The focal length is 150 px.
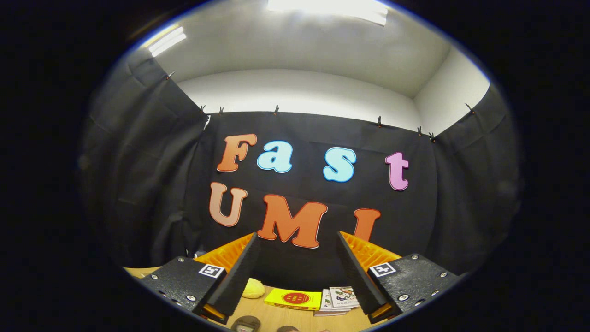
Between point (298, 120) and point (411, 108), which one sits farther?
point (411, 108)

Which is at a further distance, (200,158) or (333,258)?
(200,158)

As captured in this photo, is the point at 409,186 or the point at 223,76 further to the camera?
the point at 223,76

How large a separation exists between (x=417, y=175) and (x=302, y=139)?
34.28 inches

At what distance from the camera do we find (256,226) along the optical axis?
0.820m

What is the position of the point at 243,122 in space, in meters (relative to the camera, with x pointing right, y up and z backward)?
(-0.474, 0.481, -1.158)

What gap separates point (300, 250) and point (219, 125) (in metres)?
1.314

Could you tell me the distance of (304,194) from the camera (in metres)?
0.859

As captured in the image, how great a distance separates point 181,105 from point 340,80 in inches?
80.47

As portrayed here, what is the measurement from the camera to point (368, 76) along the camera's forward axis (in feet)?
5.441

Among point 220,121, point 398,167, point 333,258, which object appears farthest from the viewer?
point 220,121

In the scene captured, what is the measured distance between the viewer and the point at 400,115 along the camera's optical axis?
157.5 centimetres

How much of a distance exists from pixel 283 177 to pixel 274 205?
0.654ft

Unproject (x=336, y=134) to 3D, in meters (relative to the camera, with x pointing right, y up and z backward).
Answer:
(0.259, 0.300, -1.002)

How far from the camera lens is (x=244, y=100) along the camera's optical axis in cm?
164.8

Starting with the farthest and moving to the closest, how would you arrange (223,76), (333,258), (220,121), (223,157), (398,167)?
1. (223,76)
2. (220,121)
3. (223,157)
4. (398,167)
5. (333,258)

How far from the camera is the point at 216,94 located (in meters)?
1.746

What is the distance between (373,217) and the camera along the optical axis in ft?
2.500

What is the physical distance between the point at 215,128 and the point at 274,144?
2.150ft

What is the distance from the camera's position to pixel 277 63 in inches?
68.62

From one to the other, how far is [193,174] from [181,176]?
0.105m

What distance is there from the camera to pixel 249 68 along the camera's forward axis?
1.854m

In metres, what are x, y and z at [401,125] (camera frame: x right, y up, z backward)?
(1.300, 0.676, -1.520)
